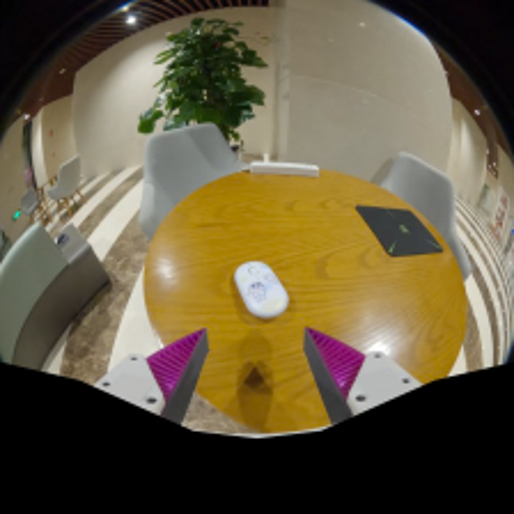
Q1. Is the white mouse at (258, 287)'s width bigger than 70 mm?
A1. no

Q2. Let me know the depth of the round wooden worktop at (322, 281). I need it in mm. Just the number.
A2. 315

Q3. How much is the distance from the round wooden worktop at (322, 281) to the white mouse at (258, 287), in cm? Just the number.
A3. 11.2

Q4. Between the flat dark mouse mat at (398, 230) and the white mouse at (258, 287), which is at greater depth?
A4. flat dark mouse mat

